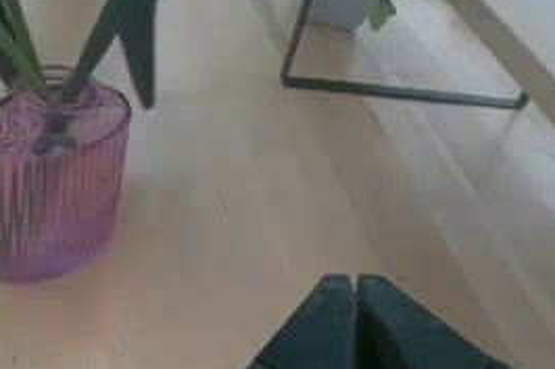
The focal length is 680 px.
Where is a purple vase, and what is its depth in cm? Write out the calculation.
Location: (49, 146)
Edge pixels: (52, 103), (52, 276)
Apparent size = 276 − 103 = 173 px
Actual size ≈ 7.3 cm
Depth = focal length × actual size ÷ apparent size = 680 × 7.3 ÷ 173 = 28.7 cm
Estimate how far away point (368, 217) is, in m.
0.378
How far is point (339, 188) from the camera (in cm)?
39.1
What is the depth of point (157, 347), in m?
0.276
